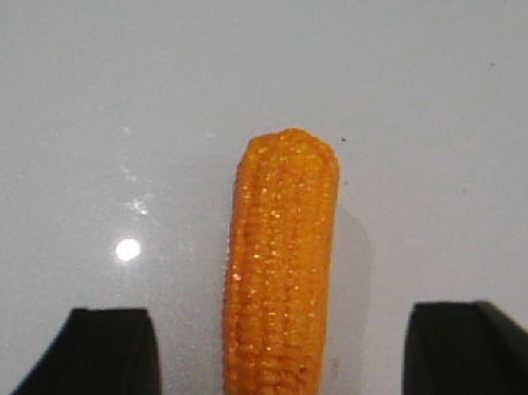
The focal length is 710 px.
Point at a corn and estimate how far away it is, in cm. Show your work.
Location: (289, 169)
Edges: (225, 288), (327, 296)
Apparent size = √((327 − 225)² + (296 − 288)²) = 102 px
Real size ≈ 4.0 cm
Distance from the camera = focal length × real size / apparent size = 710 × 4.0 / 102 = 27.8 cm
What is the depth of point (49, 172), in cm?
36.6
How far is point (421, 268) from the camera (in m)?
0.316
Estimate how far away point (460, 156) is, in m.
0.350
